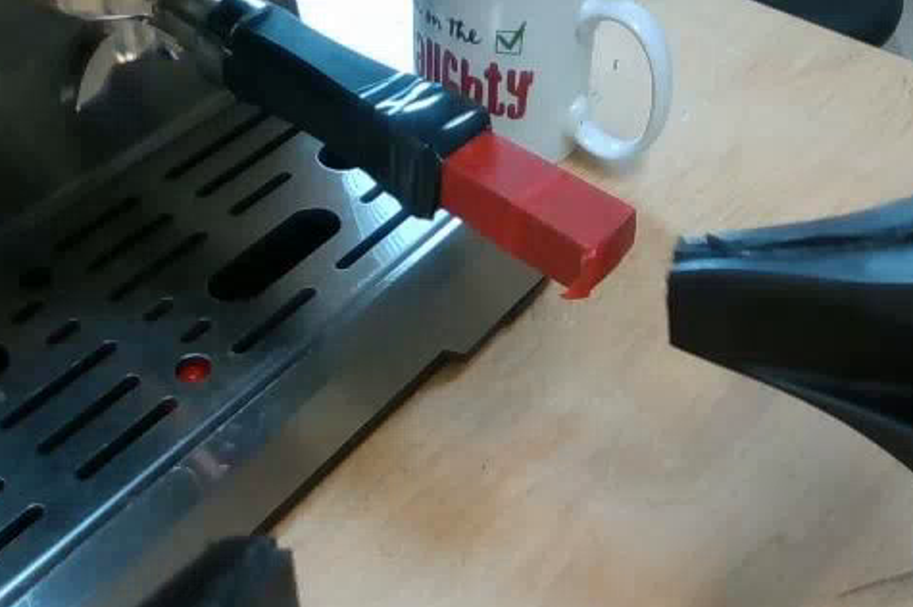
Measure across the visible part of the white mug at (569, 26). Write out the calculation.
Actual size ~ 10.4 cm
Edges: (416, 31), (658, 24)
Apparent size = sqrt((658 - 416)**2 + (31 - 24)**2) = 242 px
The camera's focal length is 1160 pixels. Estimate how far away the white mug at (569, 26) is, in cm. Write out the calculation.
Distance = focal length * actual size / apparent size = 1160 * 10.4 / 242 = 49.9 cm
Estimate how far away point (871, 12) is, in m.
1.032
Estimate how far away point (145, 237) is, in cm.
40.0
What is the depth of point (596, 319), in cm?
47.4
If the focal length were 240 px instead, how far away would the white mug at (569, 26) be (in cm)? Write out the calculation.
Distance = focal length * actual size / apparent size = 240 * 10.4 / 242 = 10.3 cm
